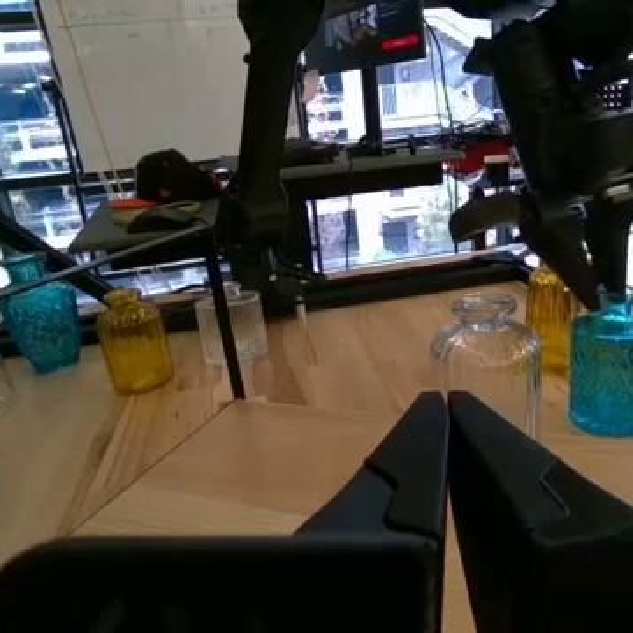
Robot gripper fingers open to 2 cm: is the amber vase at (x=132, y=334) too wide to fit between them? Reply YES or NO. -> YES.
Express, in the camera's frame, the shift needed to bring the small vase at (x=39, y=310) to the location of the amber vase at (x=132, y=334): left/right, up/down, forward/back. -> 12.6 cm to the right, 2.5 cm down, 5.3 cm back.
